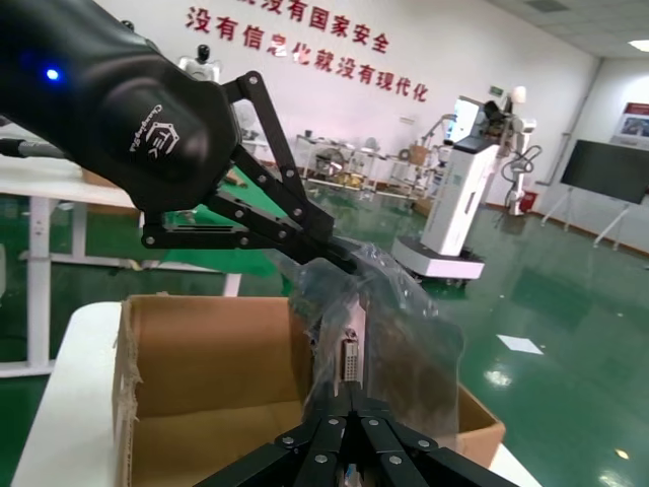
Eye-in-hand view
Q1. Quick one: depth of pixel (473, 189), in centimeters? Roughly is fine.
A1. I'd estimate 305 centimeters.

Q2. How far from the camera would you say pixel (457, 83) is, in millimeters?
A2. Pixel (457, 83) sits about 6707 millimeters away.

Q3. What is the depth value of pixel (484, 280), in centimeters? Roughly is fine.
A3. 363 centimeters, roughly.

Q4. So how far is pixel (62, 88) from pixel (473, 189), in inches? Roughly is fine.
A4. Approximately 124 inches.

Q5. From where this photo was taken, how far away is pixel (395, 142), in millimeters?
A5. It's roughly 6827 millimeters from the lens.

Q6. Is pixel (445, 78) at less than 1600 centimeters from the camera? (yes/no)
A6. Yes

